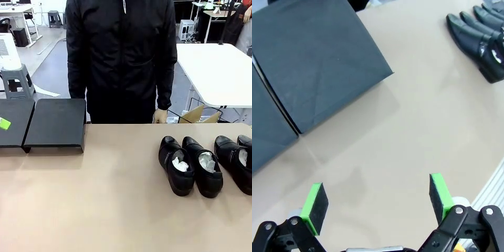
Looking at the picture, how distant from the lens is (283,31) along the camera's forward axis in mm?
286

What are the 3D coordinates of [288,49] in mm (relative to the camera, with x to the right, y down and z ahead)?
(-157, -135, 292)

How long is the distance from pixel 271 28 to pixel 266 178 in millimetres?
286

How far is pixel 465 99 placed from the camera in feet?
1.622

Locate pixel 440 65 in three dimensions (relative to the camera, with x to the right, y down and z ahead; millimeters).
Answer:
(173, -167, 492)

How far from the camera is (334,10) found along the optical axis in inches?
12.71

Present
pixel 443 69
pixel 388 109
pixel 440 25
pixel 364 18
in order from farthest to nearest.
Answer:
pixel 440 25 > pixel 443 69 > pixel 364 18 > pixel 388 109

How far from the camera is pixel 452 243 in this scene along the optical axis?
0.071 metres

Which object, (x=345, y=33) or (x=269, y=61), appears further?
(x=345, y=33)

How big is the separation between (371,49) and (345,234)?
0.375 m

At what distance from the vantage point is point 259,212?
11.82 inches

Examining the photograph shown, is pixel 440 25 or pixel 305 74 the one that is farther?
pixel 440 25

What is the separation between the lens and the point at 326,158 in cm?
36.4

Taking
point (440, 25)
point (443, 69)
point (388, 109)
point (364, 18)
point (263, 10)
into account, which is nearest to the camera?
point (263, 10)

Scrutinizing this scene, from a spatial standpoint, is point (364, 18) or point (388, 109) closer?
point (388, 109)

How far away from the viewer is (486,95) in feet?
1.728

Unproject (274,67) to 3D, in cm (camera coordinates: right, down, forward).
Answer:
(-17.6, -10.0, 28.2)

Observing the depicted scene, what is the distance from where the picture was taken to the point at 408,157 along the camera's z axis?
1.357ft

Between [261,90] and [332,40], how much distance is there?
0.508ft

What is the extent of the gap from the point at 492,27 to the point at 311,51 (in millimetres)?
682

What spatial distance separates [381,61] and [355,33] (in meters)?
0.078

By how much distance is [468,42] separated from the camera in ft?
1.623

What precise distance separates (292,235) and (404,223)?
1.173 ft
